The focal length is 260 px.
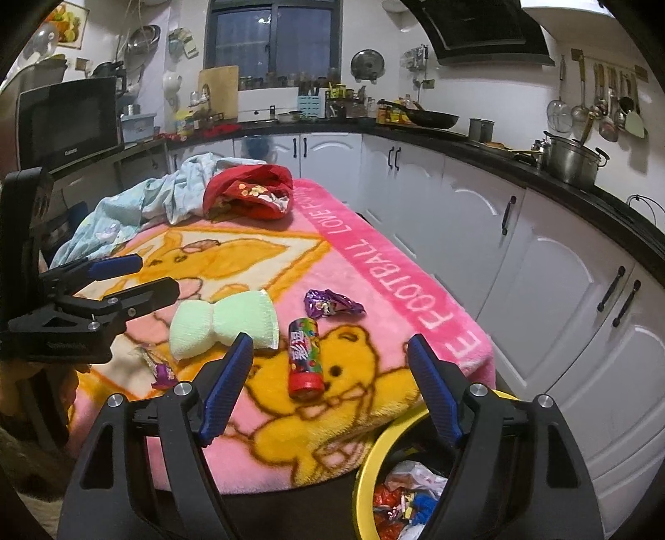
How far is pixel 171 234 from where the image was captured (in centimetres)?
49.9

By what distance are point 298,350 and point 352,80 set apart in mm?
2239

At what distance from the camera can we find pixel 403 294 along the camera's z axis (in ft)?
1.174

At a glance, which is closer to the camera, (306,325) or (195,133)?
(306,325)

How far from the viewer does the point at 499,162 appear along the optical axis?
1.942ft

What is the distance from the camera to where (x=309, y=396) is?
219 mm

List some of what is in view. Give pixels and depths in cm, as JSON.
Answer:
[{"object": "red candy tube", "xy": [304, 358], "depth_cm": 23.1}, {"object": "yellow-rimmed bin", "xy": [366, 469], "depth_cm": 19.6}]

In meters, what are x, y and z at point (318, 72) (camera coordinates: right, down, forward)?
(-0.102, -1.683, 1.651)

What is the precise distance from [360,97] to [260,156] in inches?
42.36

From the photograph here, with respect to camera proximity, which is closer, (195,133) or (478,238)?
(478,238)

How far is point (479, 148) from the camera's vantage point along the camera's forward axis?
0.725 meters

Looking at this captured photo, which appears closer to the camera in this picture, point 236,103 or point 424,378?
point 424,378

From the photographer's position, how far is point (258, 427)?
0.193 meters

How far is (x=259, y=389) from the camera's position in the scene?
0.226 m

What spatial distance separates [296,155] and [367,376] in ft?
4.908

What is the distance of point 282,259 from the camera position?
420mm

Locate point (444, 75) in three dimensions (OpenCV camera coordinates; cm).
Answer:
(79.9, -137.6, 124.2)

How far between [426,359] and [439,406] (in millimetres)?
24
